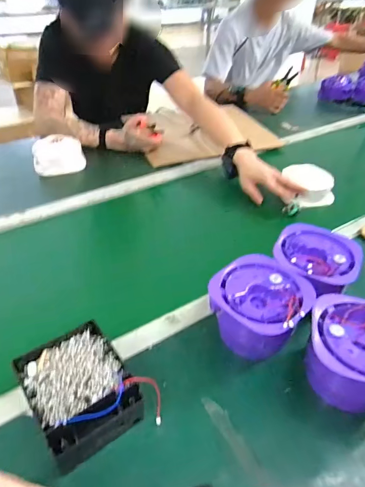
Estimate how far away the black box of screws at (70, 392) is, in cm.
47.2
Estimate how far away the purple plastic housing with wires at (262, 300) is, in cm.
55.9
